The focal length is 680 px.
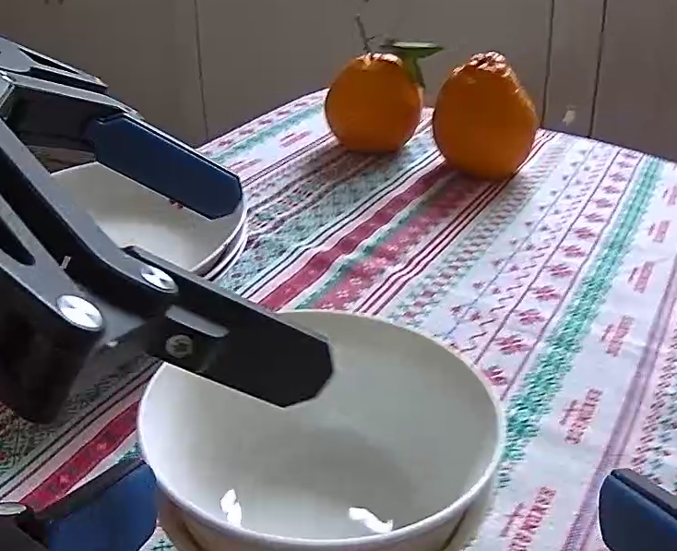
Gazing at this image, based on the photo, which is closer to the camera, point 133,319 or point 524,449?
point 133,319

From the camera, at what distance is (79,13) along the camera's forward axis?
1.54 metres

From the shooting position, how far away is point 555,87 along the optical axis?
111.5 centimetres

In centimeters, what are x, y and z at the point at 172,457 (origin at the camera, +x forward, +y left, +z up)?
(20.2, 5.2, -5.5)

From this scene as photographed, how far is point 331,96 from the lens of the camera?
21.80 inches

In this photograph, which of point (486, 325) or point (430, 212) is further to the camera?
point (430, 212)

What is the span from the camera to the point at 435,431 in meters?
0.23

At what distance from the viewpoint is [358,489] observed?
0.797 feet

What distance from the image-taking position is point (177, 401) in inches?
8.55

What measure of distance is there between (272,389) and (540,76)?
3.621 feet

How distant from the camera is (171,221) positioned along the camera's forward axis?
16.84 inches

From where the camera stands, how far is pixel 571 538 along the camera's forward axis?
0.786 feet

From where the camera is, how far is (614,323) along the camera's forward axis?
1.177ft

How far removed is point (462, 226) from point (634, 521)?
355mm

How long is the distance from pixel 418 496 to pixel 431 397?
0.04 metres

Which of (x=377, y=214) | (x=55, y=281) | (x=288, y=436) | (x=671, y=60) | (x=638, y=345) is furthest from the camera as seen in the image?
(x=671, y=60)

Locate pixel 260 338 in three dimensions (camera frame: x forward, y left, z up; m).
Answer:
(0.140, 0.016, -0.013)

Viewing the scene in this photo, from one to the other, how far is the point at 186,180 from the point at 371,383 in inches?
3.85

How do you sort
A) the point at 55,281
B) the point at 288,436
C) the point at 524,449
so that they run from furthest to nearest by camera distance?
the point at 524,449
the point at 288,436
the point at 55,281

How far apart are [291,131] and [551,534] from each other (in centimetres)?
45.1

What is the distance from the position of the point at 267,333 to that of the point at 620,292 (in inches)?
12.11

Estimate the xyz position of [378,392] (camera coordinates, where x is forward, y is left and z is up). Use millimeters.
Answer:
(248, -14, -43)

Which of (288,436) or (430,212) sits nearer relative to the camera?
(288,436)
